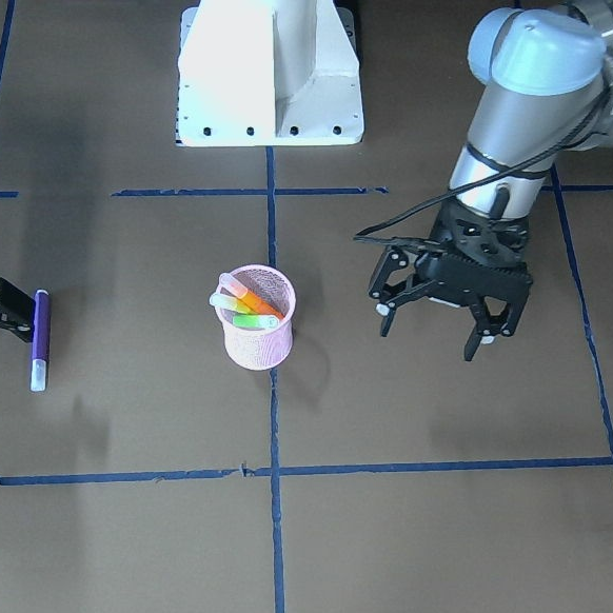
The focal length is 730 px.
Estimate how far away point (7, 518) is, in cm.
80.0
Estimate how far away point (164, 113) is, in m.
1.04
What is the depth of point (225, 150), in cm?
102.3
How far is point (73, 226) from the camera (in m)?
0.96
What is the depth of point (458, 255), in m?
0.65
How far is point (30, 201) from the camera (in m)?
0.97
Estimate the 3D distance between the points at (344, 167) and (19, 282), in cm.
46.0
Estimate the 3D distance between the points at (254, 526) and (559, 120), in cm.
51.0
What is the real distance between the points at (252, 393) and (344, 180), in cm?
34.4
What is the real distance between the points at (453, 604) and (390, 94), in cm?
73.0
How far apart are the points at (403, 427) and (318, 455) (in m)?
0.11
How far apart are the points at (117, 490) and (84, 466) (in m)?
0.05
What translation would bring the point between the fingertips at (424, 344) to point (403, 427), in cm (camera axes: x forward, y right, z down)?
10.4, -1.1, 9.2
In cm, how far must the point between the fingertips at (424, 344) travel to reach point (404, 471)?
16.2
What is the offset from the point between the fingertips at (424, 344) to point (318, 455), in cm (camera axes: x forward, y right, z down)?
8.2, -11.2, 12.4
